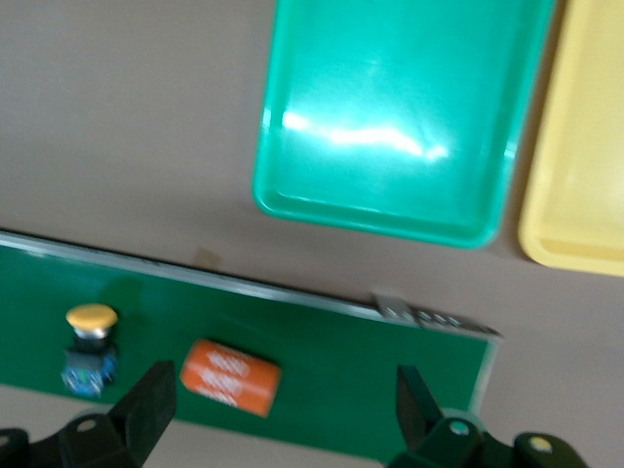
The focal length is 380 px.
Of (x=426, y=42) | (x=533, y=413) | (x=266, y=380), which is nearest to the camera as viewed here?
(x=266, y=380)

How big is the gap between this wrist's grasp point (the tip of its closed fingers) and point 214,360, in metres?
0.206

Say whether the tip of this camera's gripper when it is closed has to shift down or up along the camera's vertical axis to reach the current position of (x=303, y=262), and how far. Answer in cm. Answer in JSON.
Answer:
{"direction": "up", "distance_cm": 3.0}

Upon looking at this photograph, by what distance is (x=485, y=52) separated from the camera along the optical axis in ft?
1.226

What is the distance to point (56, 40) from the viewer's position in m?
0.388

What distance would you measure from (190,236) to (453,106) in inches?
12.27

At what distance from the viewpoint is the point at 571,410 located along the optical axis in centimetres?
42.9

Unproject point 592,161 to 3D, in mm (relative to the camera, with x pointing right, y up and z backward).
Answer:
(288, 77, -387)

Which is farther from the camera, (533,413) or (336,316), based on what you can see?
(533,413)

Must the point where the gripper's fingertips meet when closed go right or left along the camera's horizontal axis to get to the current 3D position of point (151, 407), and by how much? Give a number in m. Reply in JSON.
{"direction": "left", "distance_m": 0.045}

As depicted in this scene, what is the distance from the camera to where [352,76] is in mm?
384

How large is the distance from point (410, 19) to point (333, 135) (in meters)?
0.135

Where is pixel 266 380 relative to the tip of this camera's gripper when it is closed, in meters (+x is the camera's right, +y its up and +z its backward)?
(-0.033, -0.073, -0.179)

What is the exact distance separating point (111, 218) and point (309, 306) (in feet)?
0.806

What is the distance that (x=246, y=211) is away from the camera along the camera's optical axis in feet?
1.346

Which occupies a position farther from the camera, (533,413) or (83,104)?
(533,413)

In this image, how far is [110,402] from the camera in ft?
1.243

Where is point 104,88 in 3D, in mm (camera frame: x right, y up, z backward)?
(-221, 155, -394)

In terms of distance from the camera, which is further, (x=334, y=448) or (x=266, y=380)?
(x=334, y=448)

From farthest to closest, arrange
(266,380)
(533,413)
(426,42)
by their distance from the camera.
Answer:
(533,413) → (426,42) → (266,380)

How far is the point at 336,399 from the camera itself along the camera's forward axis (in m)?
0.369

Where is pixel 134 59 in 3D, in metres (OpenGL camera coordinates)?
(-0.187, 0.182, -0.388)

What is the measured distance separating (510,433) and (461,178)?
0.303m

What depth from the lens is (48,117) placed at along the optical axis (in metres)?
0.402

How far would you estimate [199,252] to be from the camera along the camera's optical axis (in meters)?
0.421

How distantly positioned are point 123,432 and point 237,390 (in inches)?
9.50

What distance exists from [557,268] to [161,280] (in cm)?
41.1
